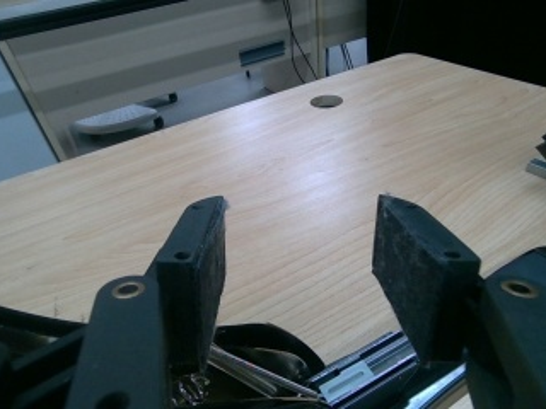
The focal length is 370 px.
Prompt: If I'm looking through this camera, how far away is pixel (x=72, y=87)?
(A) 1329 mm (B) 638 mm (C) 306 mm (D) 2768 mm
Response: A

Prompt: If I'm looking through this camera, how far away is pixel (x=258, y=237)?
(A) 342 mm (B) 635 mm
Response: A

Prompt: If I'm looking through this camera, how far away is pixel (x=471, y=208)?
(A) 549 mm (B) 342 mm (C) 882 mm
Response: B

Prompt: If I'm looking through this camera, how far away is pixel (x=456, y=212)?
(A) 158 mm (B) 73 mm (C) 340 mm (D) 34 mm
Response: C

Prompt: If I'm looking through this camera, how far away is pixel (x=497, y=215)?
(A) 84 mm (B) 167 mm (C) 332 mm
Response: C

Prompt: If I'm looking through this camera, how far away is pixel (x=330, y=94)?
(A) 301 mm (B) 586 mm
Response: B

